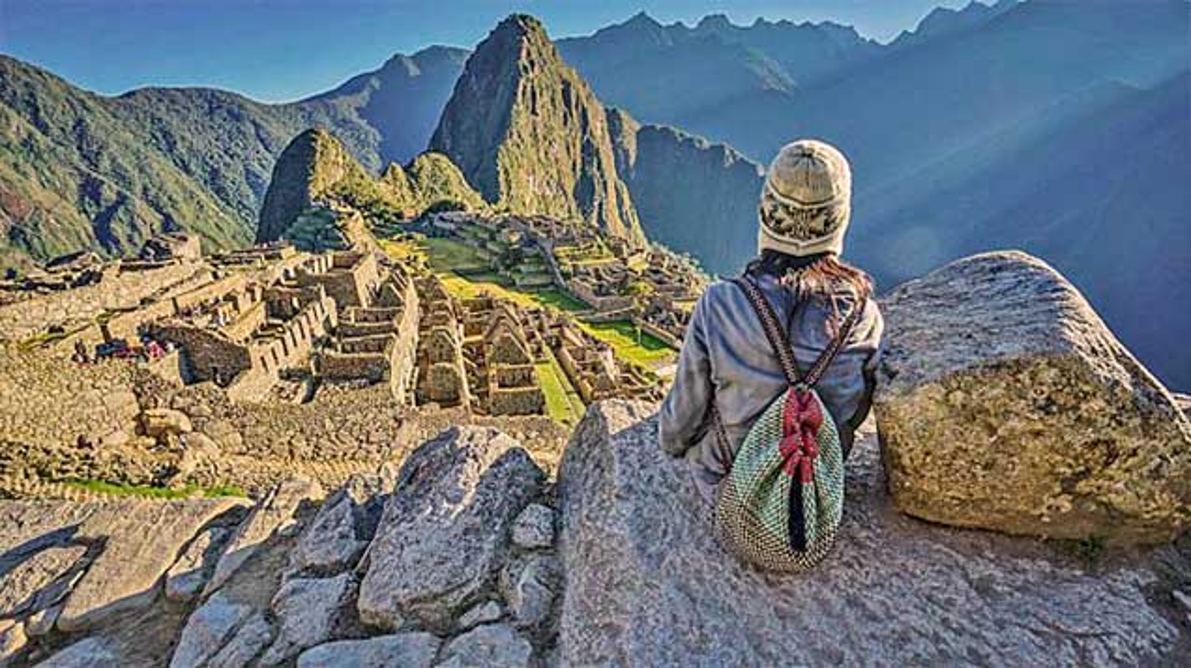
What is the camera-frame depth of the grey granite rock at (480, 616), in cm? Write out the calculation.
Opposite edges: (458, 619), (502, 608)
Real size across the view ≈ 21.8 cm
Size in pixels = √((502 - 458)² + (619 - 608)²) = 45 px
Focal length ≈ 610 px
Distance from the camera = focal length · real size / size in pixels = 610 · 21.8 / 45 = 295.5 cm
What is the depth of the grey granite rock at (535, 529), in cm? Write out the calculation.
Opposite edges: (532, 503), (532, 550)
Real size across the view ≈ 25.7 cm
Size in pixels = 550 - 503 = 47 px
Distance from the camera = focal length · real size / size in pixels = 610 · 25.7 / 47 = 333.6 cm
